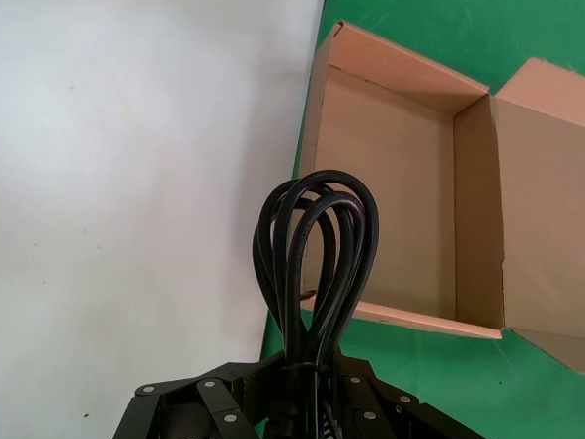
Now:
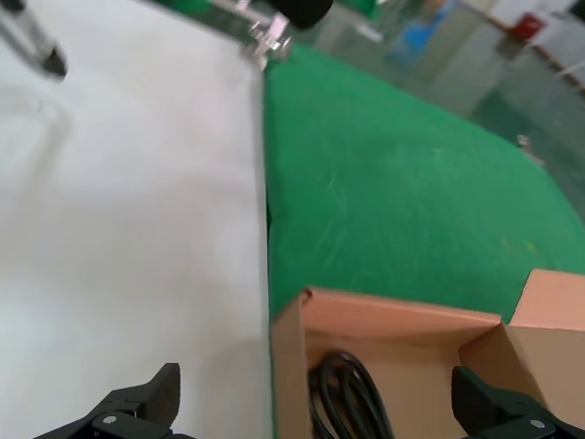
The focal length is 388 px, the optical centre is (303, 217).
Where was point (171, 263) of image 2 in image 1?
[250, 9]
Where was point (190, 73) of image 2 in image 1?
out of view
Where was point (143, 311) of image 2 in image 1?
[230, 33]
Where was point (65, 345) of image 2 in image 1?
[185, 39]
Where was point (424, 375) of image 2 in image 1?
[420, 123]
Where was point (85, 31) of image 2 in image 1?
out of view
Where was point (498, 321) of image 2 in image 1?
[487, 91]
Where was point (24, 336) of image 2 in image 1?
[162, 29]
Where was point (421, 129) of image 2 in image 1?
out of view
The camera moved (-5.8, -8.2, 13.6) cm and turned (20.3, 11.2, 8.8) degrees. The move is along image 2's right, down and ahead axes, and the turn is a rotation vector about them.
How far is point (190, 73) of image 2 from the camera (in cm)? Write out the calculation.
Same point in image 1: out of view, so can't triangulate
Depth by eye ≈ 42.9 cm
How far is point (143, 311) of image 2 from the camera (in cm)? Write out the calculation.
Same point in image 1: (230, 33)
Lens distortion: small
Corrected for the turn = (230, 33) rotated by (-20.3, -11.2, -8.8) degrees = (141, 195)
Parallax in y = 195 - 311 = -116 px
Pixels from centre = 195 - 217 = -22 px
Depth = (focal length * move down - pixels from centre * move ahead) / parallax = (388 * (-8.2) - (-22) * 13.6) / (-116) = (-3181.6 - (-299.2)) / (-116) = -2882.4 / (-116) = 24.8 cm
